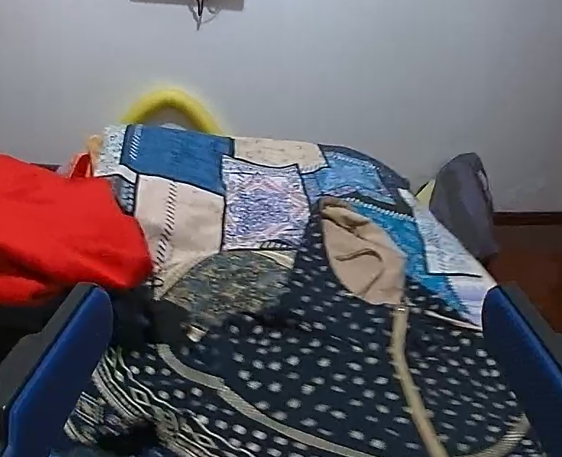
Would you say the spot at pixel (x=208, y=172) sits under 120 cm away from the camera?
yes
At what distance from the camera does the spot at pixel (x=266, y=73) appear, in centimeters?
154.1 cm
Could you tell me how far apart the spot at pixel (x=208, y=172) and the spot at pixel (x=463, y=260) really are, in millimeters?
523 mm
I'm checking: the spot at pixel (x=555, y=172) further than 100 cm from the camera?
yes
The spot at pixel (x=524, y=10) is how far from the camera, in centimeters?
152.2 cm
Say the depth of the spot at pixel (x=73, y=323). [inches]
3.7 in
